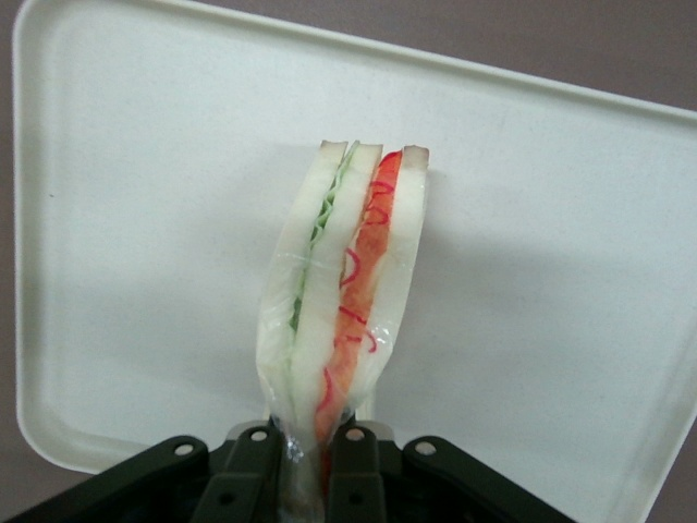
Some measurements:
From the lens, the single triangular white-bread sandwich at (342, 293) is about 13.2 cm away.
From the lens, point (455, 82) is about 19.8 cm away.
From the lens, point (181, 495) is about 10.4 cm away.
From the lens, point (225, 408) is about 25.0 cm away.
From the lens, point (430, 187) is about 21.1 cm away.
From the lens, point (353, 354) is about 12.6 cm away.
